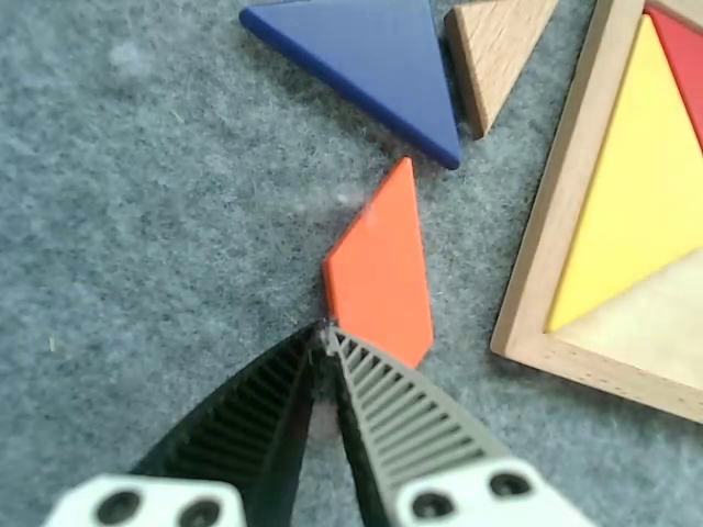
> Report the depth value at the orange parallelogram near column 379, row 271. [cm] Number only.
12.1
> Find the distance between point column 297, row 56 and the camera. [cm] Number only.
11.7
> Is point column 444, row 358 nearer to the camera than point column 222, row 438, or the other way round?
point column 222, row 438
